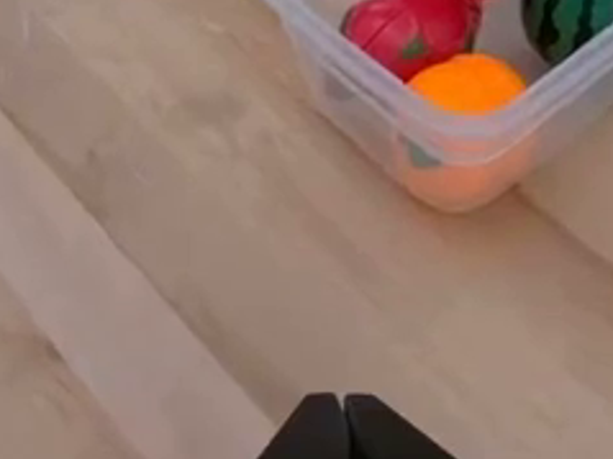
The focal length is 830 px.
Determine whether the point at (329, 1) is located at a distance greater than 6 inches from the camera. (yes/no)
Answer: yes
What distance is the point at (252, 52) from the camera at, in inches? Round it. Tell me briefly.
Answer: Around 16 inches.
Report the depth value at the point at (239, 132). Report lengths in inches. Round it. Tell me briefly.
Answer: Somewhere near 15 inches.
How far away does the point at (175, 219) sit from the point where this was shot, in inches? Round it. Answer in a sentence.
Answer: It's about 14 inches away.
The point at (257, 62) or the point at (475, 201), farther from camera? Answer in a sentence.
Answer: My answer is the point at (257, 62).
From the camera's point of view, is the point at (557, 91) more than 5 inches away? (yes/no)
Answer: yes
how far is it the point at (475, 201) to the point at (252, 52)
Report lengths in inches. Round it. Tell me briefly.
Answer: Close to 5 inches.
